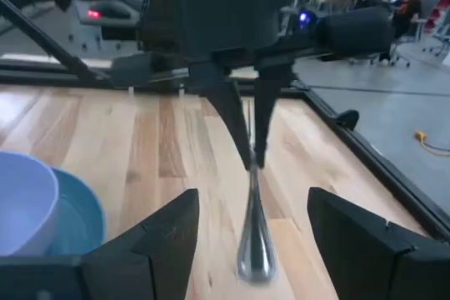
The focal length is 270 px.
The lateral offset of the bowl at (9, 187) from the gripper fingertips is 22.5 cm to the left.
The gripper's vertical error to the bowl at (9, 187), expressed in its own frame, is 7.0 cm down.
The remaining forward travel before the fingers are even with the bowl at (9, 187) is 13.7 cm.
